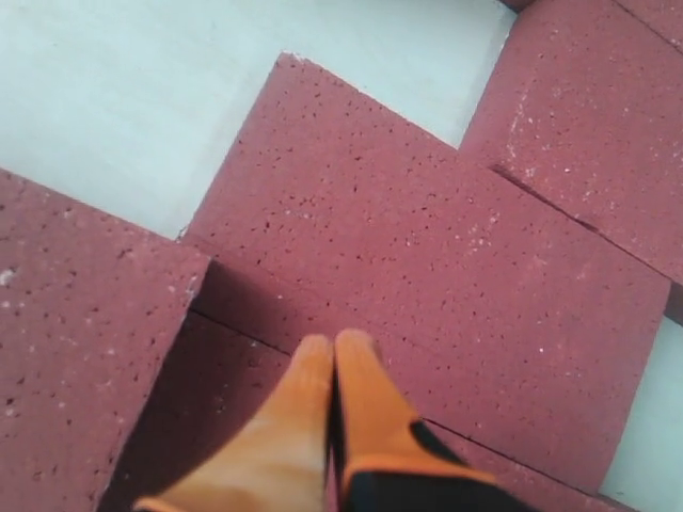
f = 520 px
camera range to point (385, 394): 8.9 cm
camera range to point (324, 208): 23.0 cm
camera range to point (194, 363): 21.1 cm
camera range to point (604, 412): 26.6 cm
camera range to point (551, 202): 26.5 cm
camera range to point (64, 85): 24.8 cm
